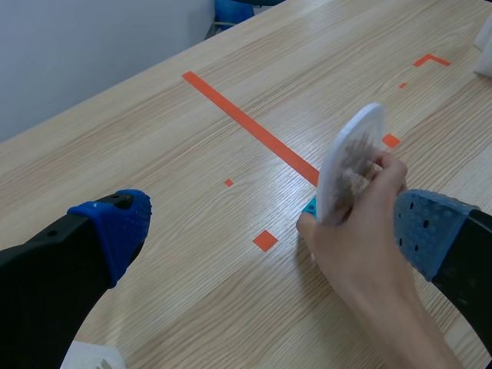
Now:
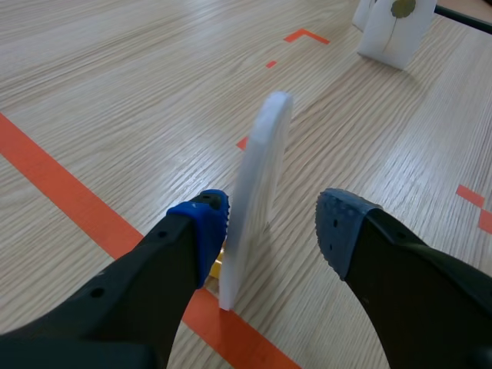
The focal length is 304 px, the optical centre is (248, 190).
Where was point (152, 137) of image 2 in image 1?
[332, 134]
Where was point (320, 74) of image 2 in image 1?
[440, 91]
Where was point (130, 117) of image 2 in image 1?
[318, 122]
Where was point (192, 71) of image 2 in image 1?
[350, 92]
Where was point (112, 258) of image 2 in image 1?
[321, 192]
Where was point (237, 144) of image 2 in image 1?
[381, 140]
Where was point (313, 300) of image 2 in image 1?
hidden
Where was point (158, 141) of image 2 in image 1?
[335, 137]
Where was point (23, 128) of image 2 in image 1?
[266, 128]
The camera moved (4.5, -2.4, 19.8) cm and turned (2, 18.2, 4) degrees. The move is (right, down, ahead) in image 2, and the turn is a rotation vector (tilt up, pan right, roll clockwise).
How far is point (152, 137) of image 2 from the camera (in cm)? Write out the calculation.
Same point in image 1: (332, 134)
Lens distortion: small
Without the rotation = (332, 134) rotated by (-2, -18.2, -4) degrees = (230, 144)
Shift in x = 230 - 152 = 78 px
Pixels from centre = 230 - 248 = -18 px
Depth = (focal length * move right - pixels from centre * move ahead) / shift = (304 * 4.5 - (-18) * 19.8) / 78 = (1368 - (-356.4)) / 78 = 1724.4 / 78 = 22.1 cm
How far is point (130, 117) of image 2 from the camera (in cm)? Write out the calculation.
Same point in image 1: (318, 122)
Lens distortion: small
Without the rotation = (318, 122) rotated by (-2, -18.2, -4) degrees = (216, 133)
Shift in x = 216 - 130 = 86 px
Pixels from centre = 216 - 248 = -32 px
Depth = (focal length * move right - pixels from centre * move ahead) / shift = (304 * 4.5 - (-32) * 19.8) / 86 = (1368 - (-633.6)) / 86 = 2001.6 / 86 = 23.3 cm
